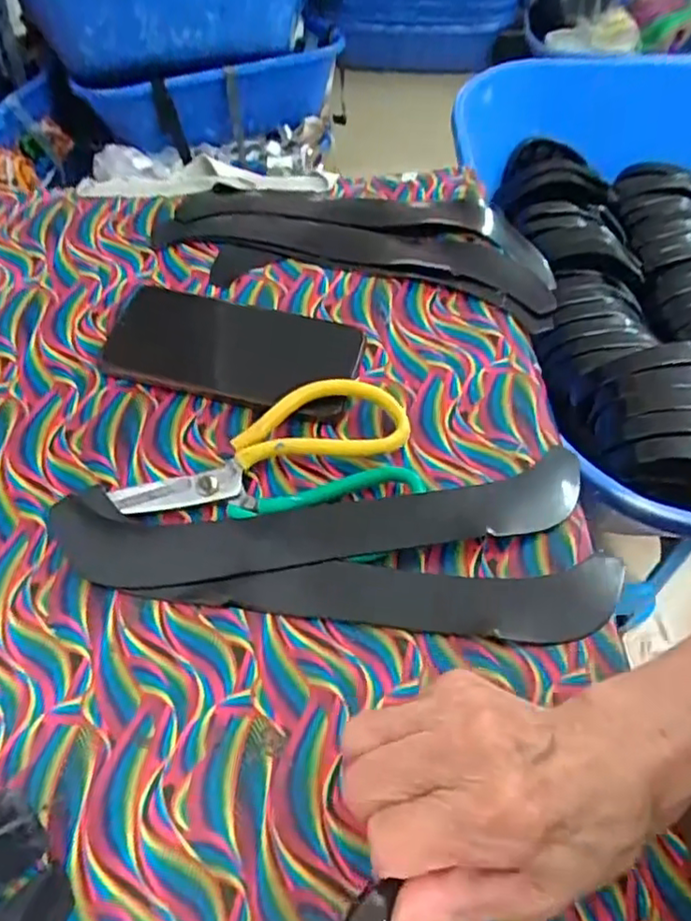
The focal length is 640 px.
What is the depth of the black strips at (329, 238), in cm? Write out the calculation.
Endpoints: (154, 225), (556, 283)
True size ≈ 30.9 cm
Size in pixels = √((556 − 154)² + (283 − 225)²) = 406 px
Depth = focal length × true size / size in pixels = 640 × 30.9 / 406 = 48.7 cm
